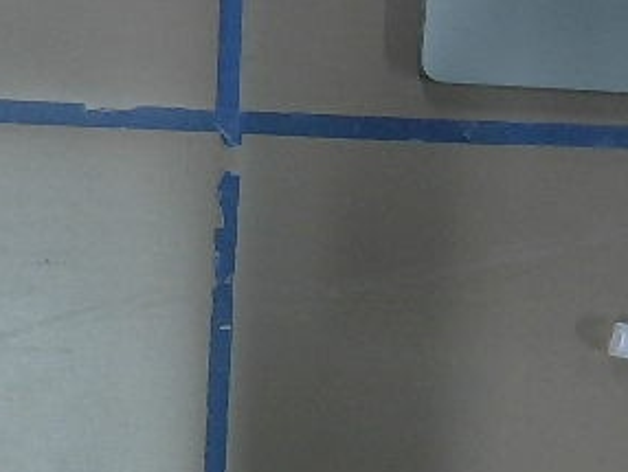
Question: What distance is the spot at (282,242) from the camera at? Reply in plain English.
Answer: I'd say 450 mm.

Question: From this vantage point, how far off is the spot at (132,130)? Reply in plain English.
Answer: Somewhere near 437 mm.

Question: Please tell me the depth of the spot at (418,55) as seen from the camera. Reply in plain English.
Answer: Estimated at 443 mm.

Question: Checking: how far is the spot at (80,451) from my camera right now? Reply in plain English.
Answer: Maybe 455 mm.

Question: What depth does the camera see the spot at (104,154) at? Reply in plain English.
Answer: About 438 mm.

Question: How far are the spot at (229,468) and the spot at (80,451) from each other? Reply in plain English.
Answer: Around 69 mm.

Question: Tell me the distance from the viewpoint to the spot at (268,161). Reply in plain English.
Answer: About 444 mm from the camera.

